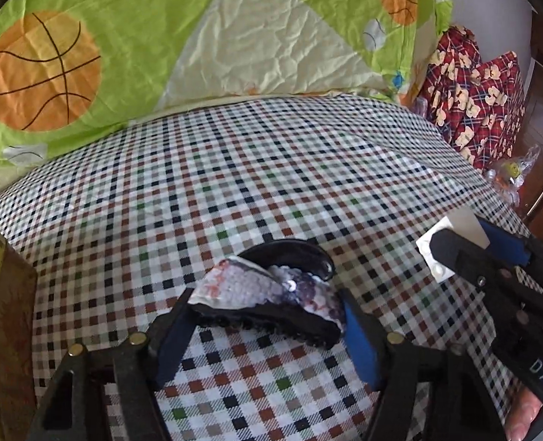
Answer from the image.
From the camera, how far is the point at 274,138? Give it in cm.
Roughly 23.5 cm.
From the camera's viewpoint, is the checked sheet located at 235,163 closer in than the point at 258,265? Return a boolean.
False
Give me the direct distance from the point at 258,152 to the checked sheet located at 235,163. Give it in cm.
Roughly 2.7 cm.
